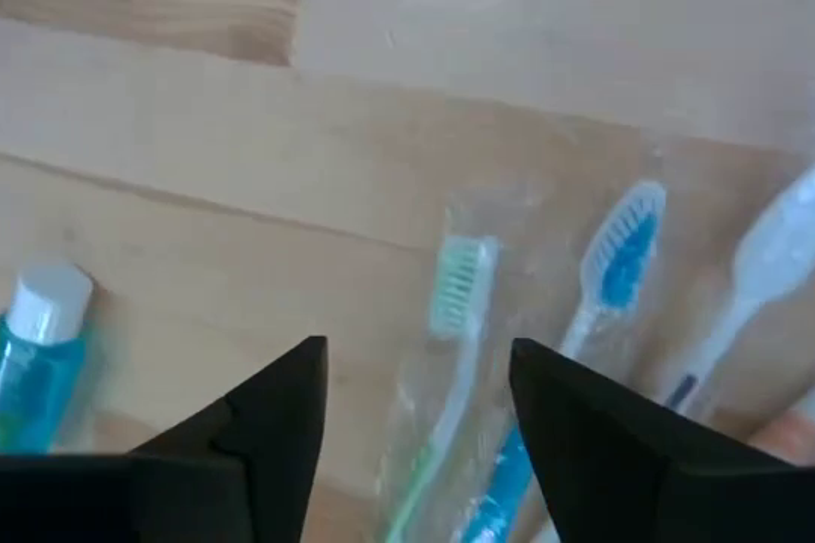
Which of the blue toothbrush located at (619,254) or the white toothbrush located at (787,242) does not have the other one to its left, from the camera's view?
A) the white toothbrush
B) the blue toothbrush
Answer: B
If someone behind the camera can't find the white toothbrush located at (787,242), should I say check to the left or right of the blue toothbrush located at (619,254)?
A) left
B) right
Answer: B
